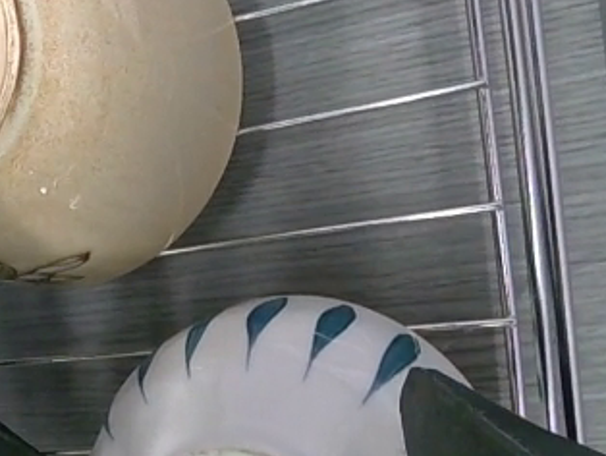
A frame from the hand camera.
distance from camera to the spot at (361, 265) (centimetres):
23
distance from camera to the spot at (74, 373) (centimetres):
25
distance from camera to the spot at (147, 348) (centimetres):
25
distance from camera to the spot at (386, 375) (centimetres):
17
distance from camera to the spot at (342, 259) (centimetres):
23
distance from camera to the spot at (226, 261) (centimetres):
24
